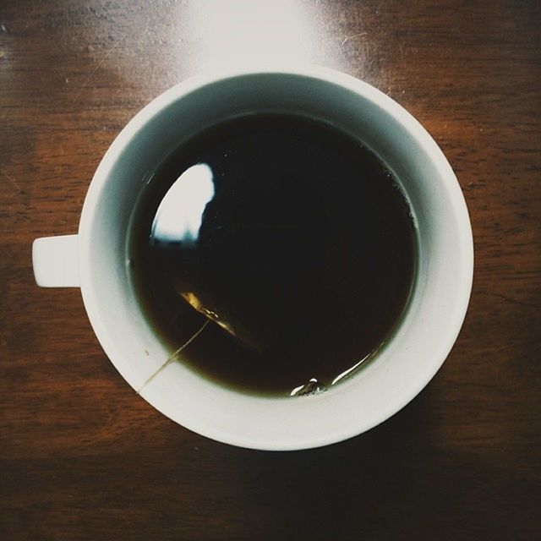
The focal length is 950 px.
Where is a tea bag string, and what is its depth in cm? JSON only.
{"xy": [173, 357], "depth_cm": 25.0}
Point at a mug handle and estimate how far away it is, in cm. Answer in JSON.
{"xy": [56, 261], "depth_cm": 22.8}
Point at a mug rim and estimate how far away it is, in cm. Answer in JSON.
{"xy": [305, 73], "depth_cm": 21.8}
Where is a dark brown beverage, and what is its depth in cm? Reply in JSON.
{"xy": [273, 254], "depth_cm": 26.6}
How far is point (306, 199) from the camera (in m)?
0.27
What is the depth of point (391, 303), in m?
0.26
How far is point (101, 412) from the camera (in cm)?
27.4
